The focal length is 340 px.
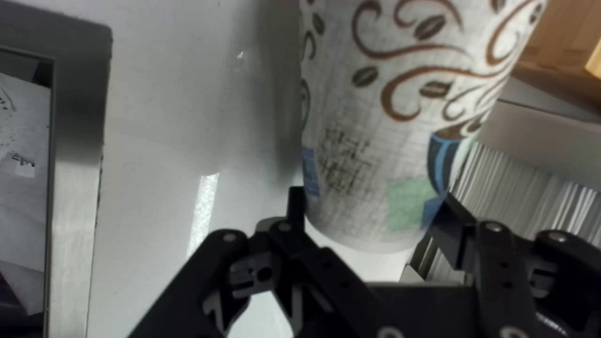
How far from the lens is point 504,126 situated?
0.18 m

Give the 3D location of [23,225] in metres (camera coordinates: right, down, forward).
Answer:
(-0.128, 0.025, 0.158)

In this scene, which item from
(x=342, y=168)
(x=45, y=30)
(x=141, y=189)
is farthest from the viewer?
(x=141, y=189)

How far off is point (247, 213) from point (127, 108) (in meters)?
0.08

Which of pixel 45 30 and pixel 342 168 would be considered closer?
pixel 342 168

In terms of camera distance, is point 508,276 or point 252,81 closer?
point 508,276

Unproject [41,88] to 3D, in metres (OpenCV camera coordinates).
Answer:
(-0.105, -0.033, 0.139)

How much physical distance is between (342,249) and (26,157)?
168 millimetres

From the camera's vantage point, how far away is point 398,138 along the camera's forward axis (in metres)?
0.09

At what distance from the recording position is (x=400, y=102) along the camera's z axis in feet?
0.28

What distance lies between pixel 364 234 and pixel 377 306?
4.8cm

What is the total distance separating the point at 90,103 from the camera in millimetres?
144

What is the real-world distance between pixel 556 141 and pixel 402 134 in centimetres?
10.2

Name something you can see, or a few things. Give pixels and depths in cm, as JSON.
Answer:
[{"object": "cup", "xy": [399, 94], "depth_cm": 8.5}]

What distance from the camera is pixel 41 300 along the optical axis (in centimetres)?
17.4

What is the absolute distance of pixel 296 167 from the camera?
0.609 ft

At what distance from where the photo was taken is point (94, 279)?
6.93 inches

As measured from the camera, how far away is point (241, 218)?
18.7 cm
